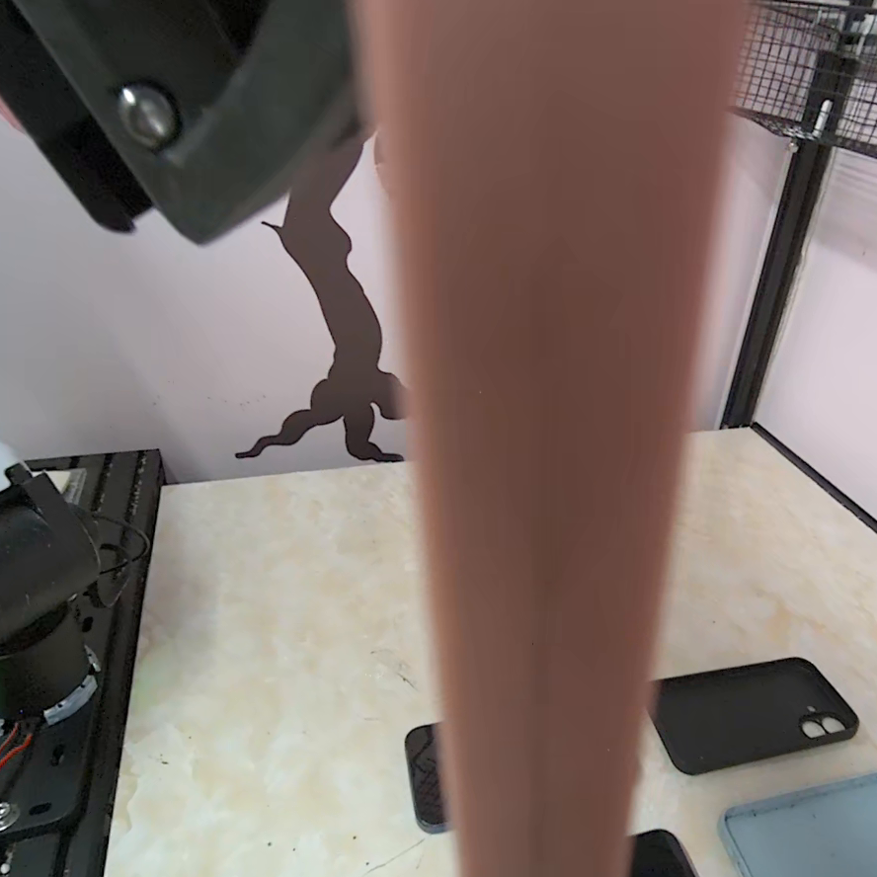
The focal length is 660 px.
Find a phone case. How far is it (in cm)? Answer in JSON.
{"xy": [762, 710], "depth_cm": 49.4}
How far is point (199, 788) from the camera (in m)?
0.406
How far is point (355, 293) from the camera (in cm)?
69.4
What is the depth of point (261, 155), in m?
0.086
